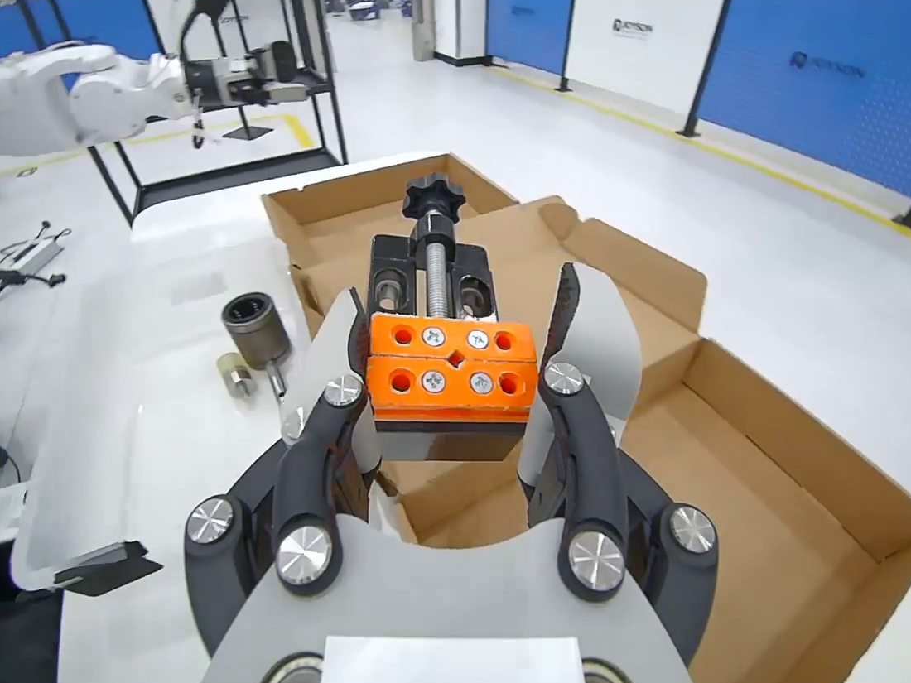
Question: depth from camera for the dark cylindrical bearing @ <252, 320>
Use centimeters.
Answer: 39

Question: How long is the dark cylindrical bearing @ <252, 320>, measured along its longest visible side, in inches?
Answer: 3

